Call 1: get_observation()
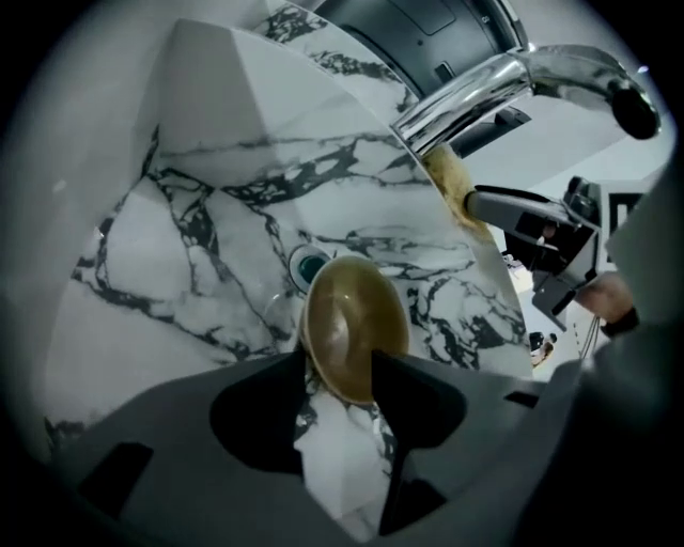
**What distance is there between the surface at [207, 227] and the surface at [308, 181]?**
It comes to 9.1 cm.

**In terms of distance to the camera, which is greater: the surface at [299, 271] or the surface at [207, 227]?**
The surface at [299, 271] is more distant.

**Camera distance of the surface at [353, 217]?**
It's about 15.1 cm away.

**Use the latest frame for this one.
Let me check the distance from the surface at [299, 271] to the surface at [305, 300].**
Roughly 3.2 cm in a straight line.

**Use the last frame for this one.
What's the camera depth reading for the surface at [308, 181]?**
Roughly 11.9 cm.

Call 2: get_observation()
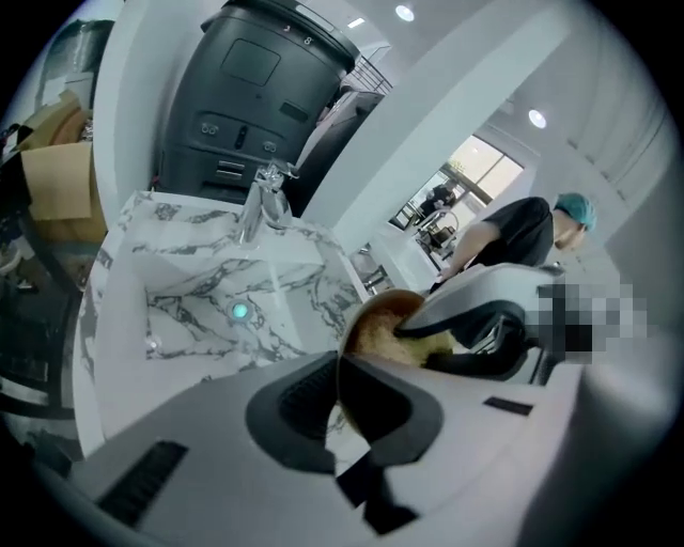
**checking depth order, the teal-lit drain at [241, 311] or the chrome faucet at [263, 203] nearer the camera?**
Going with the chrome faucet.

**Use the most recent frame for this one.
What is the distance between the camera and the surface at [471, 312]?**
It's 8.3 cm away.

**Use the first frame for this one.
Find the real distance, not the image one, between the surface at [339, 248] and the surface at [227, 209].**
It comes to 12.7 cm.

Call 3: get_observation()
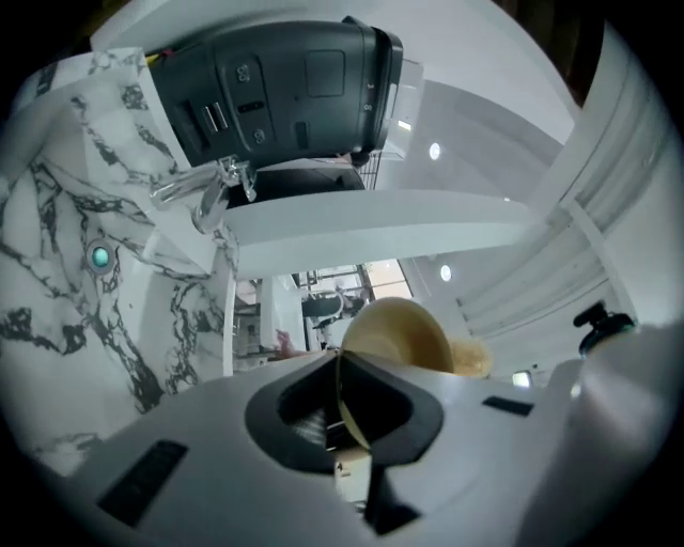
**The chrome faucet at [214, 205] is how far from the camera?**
I'd say 13.9 cm.

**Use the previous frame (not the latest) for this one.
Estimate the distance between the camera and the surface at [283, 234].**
Depth: 35.5 cm.

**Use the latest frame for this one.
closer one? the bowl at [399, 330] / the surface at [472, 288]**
The bowl at [399, 330], it seems.

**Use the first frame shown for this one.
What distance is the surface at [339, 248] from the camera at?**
About 19.4 cm.

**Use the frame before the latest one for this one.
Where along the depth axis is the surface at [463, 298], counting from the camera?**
The camera is 8.7 cm from the surface at [463, 298].

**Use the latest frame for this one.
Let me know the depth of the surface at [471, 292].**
About 171.8 cm from the camera.

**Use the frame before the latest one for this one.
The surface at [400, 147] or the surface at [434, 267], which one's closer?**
The surface at [400, 147] is nearer.

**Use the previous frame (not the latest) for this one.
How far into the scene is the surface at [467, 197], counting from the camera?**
About 387.1 cm from the camera.

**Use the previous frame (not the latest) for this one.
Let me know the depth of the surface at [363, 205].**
I'd estimate 49.0 cm.

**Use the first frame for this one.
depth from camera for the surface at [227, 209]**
Depth: 12.3 cm.

